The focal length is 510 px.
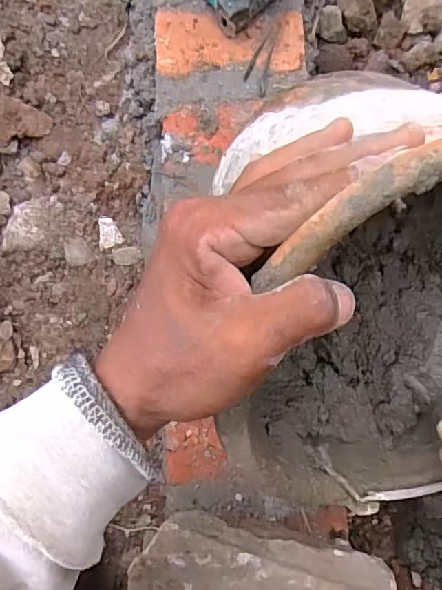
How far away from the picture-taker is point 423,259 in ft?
1.358

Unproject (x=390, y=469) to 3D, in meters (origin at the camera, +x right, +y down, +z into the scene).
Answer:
(0.121, 0.124, 0.362)

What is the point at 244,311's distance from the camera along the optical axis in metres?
0.187

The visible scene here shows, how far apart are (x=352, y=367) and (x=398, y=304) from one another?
57 millimetres

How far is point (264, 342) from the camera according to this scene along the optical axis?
182 mm

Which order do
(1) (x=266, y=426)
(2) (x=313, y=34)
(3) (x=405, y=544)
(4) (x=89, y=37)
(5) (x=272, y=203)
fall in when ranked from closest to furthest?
(5) (x=272, y=203) < (1) (x=266, y=426) < (3) (x=405, y=544) < (2) (x=313, y=34) < (4) (x=89, y=37)

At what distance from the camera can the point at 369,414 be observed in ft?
1.201

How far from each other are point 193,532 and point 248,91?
39.7 centimetres

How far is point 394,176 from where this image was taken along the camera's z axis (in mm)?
180

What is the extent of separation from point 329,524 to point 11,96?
1.786 feet

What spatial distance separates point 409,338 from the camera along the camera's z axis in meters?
0.363

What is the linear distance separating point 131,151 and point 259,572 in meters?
0.434

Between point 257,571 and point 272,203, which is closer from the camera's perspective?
point 272,203

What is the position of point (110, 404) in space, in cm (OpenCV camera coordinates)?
(-4.3, 4.2, 20.0)

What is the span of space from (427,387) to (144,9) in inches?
19.11

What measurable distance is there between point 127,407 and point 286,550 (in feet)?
0.763

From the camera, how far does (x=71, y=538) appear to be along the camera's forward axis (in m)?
0.207

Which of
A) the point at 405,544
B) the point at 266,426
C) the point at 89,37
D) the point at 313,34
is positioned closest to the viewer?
the point at 266,426

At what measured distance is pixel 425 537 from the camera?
480mm

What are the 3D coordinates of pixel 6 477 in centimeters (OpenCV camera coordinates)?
(-7.9, 6.7, 19.2)

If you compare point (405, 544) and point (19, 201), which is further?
point (19, 201)

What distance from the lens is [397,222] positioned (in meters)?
0.404

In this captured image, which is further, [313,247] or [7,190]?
[7,190]
